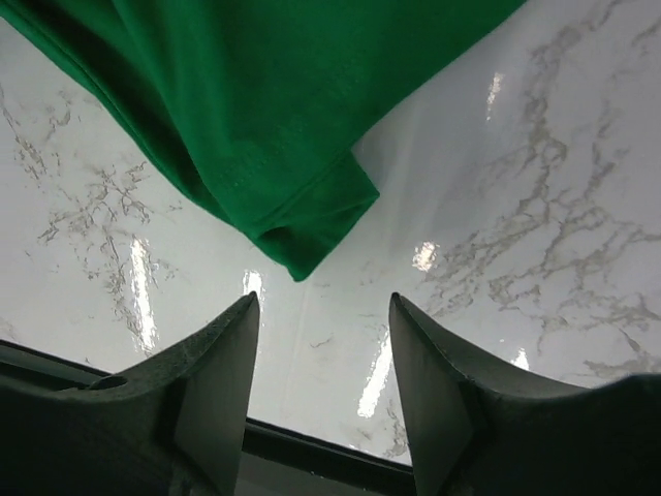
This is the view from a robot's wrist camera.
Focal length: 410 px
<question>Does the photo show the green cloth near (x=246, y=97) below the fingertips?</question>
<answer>No.</answer>
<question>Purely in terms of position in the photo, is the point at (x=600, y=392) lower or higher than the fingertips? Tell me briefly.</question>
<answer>In the photo, the point at (x=600, y=392) appears lower than the fingertips.</answer>
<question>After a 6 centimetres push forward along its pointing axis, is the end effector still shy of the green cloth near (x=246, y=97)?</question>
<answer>No.</answer>
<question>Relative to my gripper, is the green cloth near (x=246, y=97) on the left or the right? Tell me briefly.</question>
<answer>Aligning the TCP with the green cloth near (x=246, y=97) requires a shift to the left.</answer>
